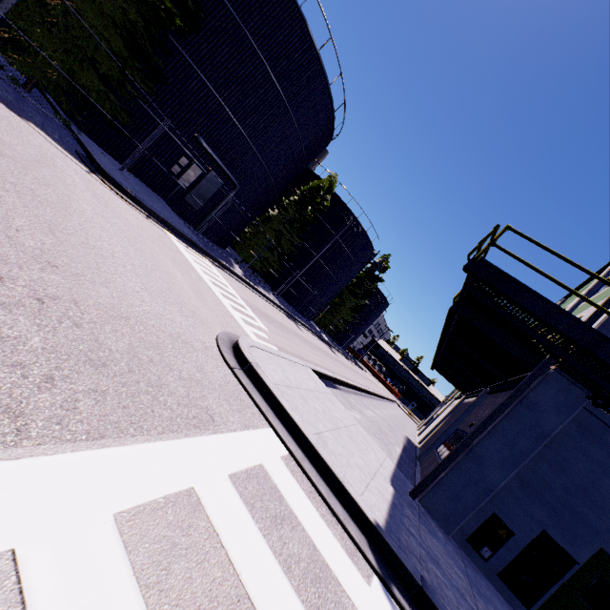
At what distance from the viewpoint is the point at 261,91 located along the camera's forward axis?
16.8 meters

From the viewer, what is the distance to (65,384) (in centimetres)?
261

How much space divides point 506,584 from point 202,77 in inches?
863

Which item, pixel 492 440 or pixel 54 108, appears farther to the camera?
pixel 54 108

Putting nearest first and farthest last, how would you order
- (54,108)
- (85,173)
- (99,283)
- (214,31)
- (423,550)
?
(99,283) < (423,550) < (85,173) < (54,108) < (214,31)

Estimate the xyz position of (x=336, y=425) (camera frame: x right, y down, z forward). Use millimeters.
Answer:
(798, 3013, 7621)

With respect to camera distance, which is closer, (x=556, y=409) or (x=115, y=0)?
(x=556, y=409)

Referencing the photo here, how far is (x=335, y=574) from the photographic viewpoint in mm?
3434

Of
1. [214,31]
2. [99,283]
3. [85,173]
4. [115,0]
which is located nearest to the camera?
[99,283]

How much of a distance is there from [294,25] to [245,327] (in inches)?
656

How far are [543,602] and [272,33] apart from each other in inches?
929

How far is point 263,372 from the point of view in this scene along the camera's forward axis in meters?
6.25

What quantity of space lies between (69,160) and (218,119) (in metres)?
9.88

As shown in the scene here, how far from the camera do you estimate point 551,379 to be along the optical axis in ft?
25.8

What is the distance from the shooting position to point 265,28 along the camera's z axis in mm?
15453

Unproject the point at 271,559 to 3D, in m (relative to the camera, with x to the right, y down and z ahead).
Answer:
(-0.32, 2.39, 2.87)

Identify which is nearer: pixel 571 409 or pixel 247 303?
pixel 571 409

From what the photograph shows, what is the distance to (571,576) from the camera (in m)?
6.94

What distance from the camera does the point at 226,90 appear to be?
1592 centimetres

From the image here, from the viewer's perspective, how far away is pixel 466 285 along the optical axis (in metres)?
7.81

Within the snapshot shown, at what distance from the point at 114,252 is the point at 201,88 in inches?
545

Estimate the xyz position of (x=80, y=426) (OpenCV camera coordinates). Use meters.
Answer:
(-1.77, 0.96, 2.41)

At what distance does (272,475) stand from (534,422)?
7.28 m
